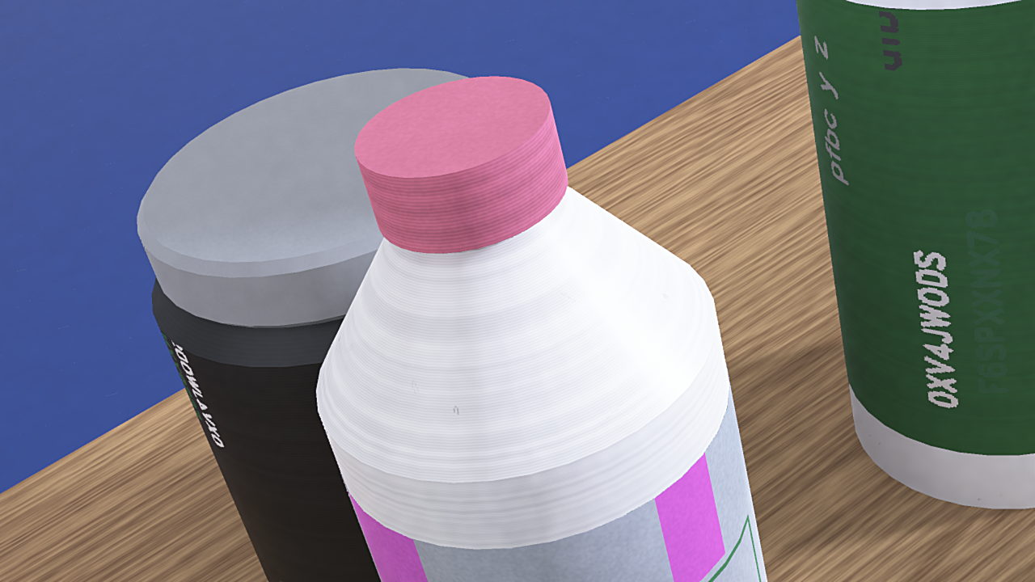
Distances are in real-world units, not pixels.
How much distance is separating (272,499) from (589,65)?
2591 mm

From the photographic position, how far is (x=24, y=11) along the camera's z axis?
3.817m

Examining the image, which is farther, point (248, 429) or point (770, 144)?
point (770, 144)

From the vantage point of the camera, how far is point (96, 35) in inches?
140.48

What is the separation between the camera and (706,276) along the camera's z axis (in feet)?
1.401

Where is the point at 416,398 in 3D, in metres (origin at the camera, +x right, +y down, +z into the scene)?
(-0.015, 0.016, 0.232)

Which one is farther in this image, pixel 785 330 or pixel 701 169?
pixel 701 169

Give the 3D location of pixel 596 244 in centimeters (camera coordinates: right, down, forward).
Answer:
(1.2, -0.7, 23.7)

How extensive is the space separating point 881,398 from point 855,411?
20 millimetres

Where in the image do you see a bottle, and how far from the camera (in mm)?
(526, 368), 228 mm

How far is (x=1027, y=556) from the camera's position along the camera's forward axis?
31.8 cm

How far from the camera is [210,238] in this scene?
0.965ft

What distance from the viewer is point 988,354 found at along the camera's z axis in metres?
0.308

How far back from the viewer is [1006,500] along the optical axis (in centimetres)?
32.9

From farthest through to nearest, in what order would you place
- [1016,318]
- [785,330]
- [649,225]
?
[649,225]
[785,330]
[1016,318]

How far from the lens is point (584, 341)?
22.9cm

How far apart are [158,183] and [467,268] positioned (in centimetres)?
11.3

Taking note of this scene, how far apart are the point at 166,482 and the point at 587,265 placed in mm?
205
